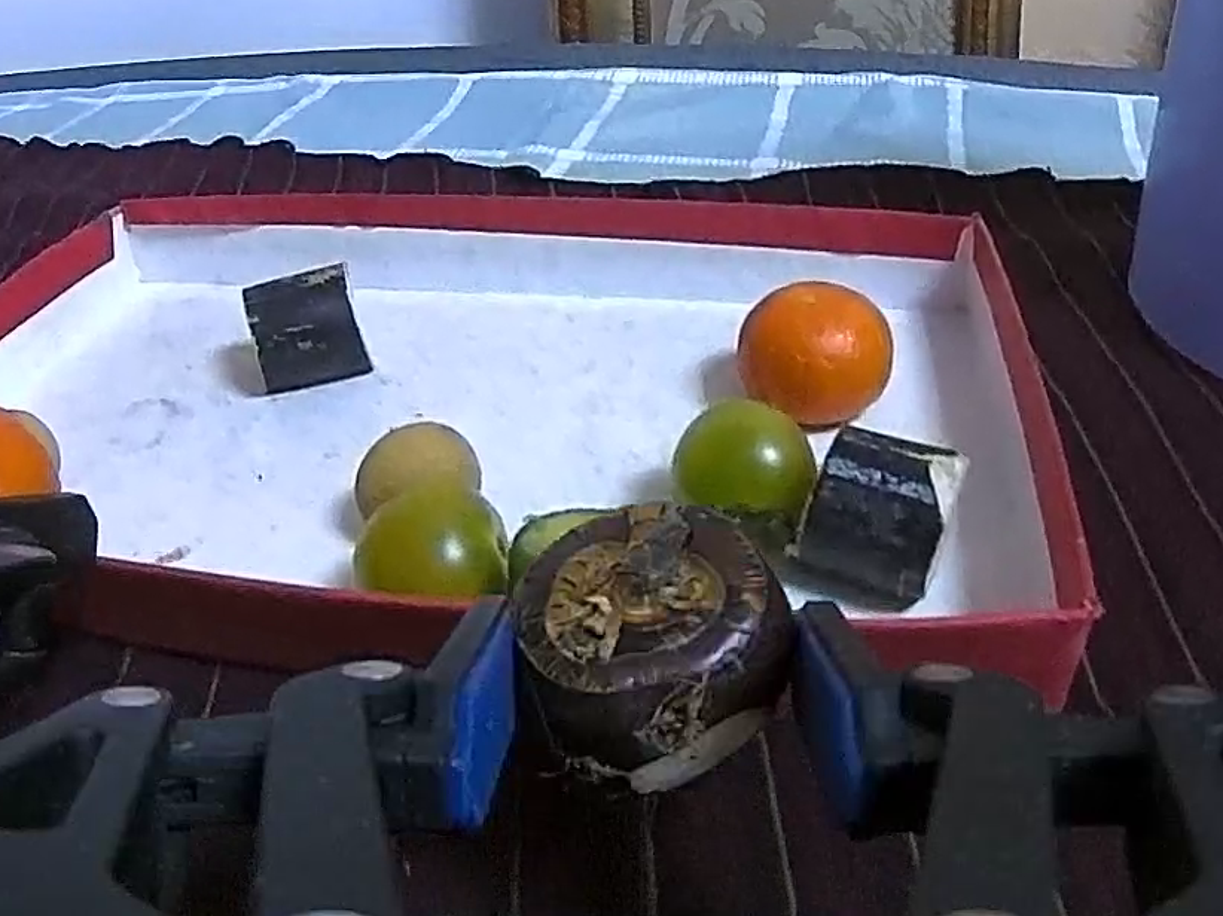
In the camera's image, would moving the green fruit at (x=438, y=540) straight to the left head it toward the dark brown round fruit at (x=653, y=620)?
no
If the aim is to nudge the dark brown round fruit at (x=653, y=620) so it ends up nearer the green fruit at (x=438, y=540), should the gripper contact the dark brown round fruit at (x=653, y=620) on its left or right side from the camera's perspective?
right
If two balls were rolled at equal speed straight from the camera, one to the green fruit at (x=438, y=540) and one to the dark brown round fruit at (x=653, y=620), which object would be hit later, the green fruit at (x=438, y=540) or the dark brown round fruit at (x=653, y=620)?
the green fruit
